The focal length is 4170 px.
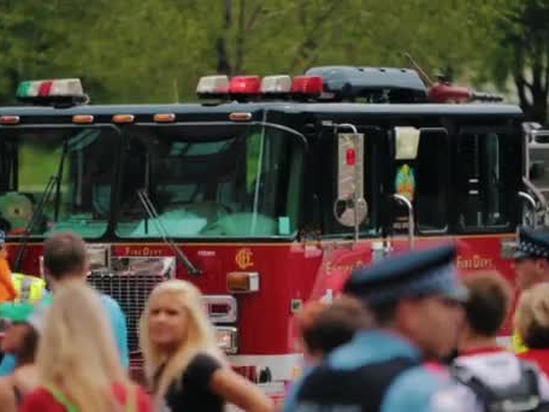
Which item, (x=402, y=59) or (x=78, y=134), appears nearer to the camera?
(x=78, y=134)

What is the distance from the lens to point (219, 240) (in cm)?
2659

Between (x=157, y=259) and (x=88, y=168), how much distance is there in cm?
157

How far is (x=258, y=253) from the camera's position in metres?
26.4

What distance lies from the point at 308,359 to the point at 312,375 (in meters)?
2.37

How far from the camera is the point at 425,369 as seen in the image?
34.5ft

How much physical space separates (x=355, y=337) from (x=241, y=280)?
15.2 metres

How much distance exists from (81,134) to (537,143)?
4.96 meters

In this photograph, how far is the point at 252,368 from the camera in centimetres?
2652

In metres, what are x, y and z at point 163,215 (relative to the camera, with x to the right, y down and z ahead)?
(-0.73, 0.06, 27.31)

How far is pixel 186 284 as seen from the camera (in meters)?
15.4

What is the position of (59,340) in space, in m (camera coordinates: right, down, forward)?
(-0.66, 0.41, 12.80)

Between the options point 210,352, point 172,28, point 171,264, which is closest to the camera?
point 210,352

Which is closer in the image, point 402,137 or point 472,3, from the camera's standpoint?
point 402,137

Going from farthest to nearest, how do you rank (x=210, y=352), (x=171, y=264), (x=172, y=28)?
(x=172, y=28), (x=171, y=264), (x=210, y=352)

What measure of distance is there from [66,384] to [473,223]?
1667 cm

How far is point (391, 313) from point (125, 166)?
55.9 feet

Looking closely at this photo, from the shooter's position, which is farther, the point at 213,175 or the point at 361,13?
the point at 361,13

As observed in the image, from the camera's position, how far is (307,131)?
2677 centimetres

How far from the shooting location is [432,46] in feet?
169

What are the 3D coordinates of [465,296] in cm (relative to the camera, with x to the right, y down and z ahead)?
(55, 26, 1192)

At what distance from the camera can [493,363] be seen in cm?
1371

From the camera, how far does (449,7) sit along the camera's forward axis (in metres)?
51.8
